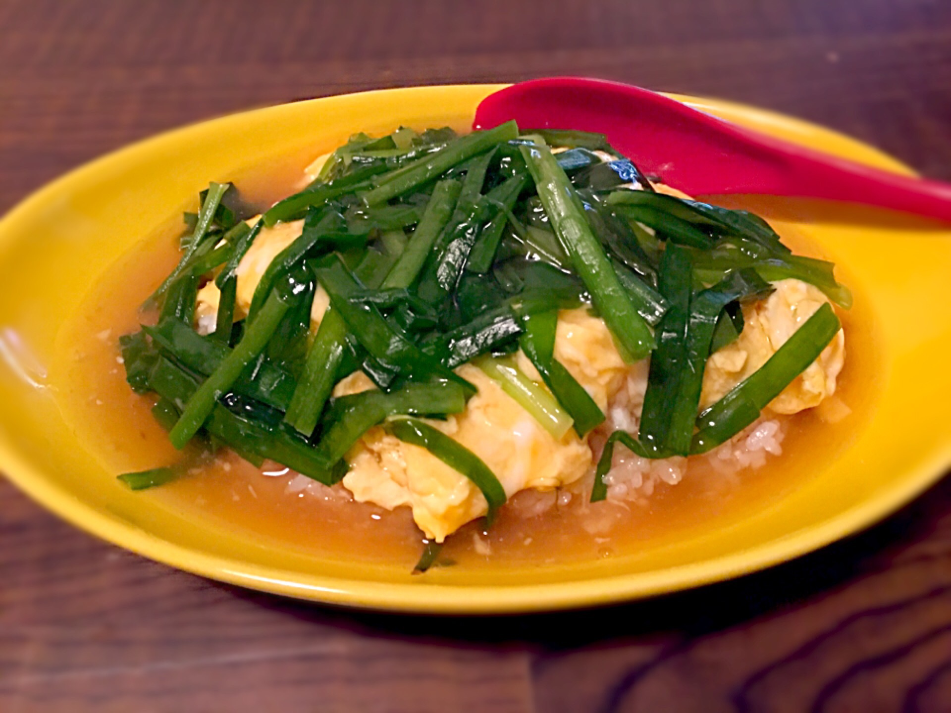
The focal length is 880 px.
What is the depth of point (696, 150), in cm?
26.2
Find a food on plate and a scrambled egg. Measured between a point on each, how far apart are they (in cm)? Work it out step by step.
Food on plate: at (485, 328), depth ≈ 19.9 cm
Scrambled egg: at (511, 423), depth ≈ 19.8 cm
Gap in the image plane ≈ 2.2 cm
Depth gap = 19.9 - 19.8 = 0.1 cm
Distance = sqrt(gap in the image plane^2 + depth gap^2) = sqrt(2.2^2 + 0.1^2) = 2.2 cm
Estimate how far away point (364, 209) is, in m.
0.223
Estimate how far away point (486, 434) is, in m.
0.197
